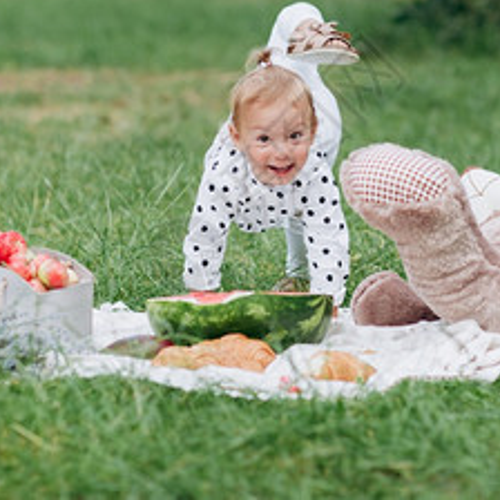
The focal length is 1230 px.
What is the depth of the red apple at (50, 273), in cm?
347.9
